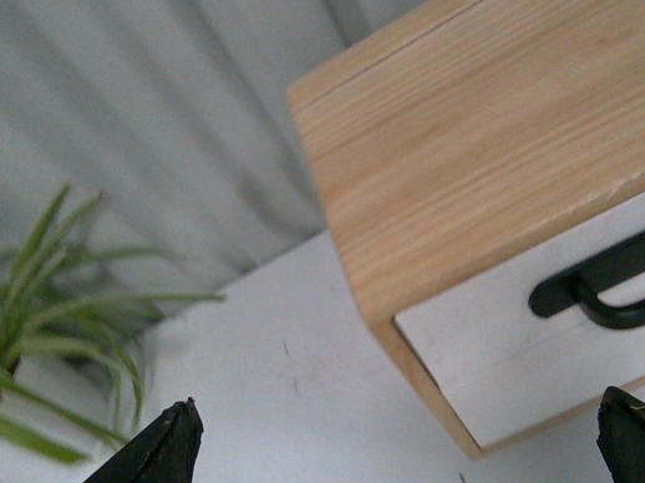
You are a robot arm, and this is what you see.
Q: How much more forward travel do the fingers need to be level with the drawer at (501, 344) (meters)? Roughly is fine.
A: About 0.13 meters
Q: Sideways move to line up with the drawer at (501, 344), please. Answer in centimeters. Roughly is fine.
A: Right 8 centimeters
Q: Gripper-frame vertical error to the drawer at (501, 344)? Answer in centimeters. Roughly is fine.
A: Down 9 centimeters
